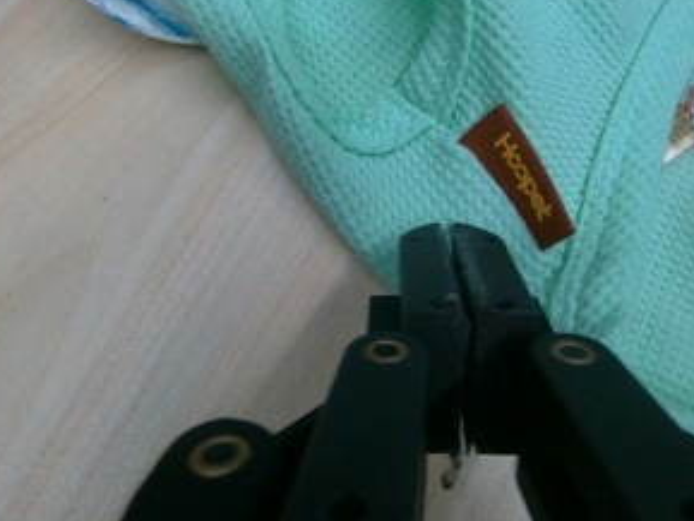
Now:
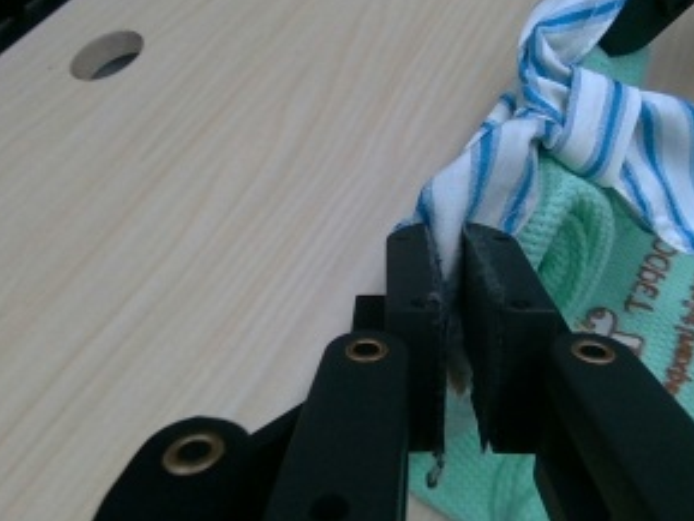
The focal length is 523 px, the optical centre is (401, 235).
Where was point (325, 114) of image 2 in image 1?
out of view
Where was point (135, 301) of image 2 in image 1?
out of view
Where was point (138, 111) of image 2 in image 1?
out of view
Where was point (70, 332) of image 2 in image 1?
out of view
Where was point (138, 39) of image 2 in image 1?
out of view
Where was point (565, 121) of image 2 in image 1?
out of view
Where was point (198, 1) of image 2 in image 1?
out of view
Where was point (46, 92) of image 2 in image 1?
out of view
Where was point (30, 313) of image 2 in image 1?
out of view
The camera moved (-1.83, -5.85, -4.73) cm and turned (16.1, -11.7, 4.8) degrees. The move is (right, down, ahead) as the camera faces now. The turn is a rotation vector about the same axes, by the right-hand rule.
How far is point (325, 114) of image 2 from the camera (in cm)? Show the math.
Same point in image 1: out of view, so can't triangulate
Estimated depth ≈ 27.5 cm
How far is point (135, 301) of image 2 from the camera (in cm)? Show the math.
Same point in image 1: out of view, so can't triangulate
Estimated depth ≈ 22.7 cm
